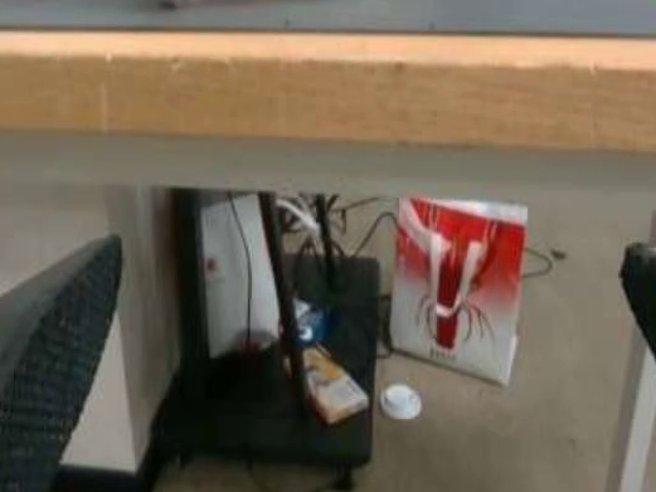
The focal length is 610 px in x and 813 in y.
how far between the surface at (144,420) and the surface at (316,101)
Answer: Around 104.0 cm
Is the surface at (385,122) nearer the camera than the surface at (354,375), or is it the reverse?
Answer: The surface at (385,122)
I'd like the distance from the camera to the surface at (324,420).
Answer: Around 117.1 cm
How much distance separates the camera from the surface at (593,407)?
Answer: Around 134.3 cm
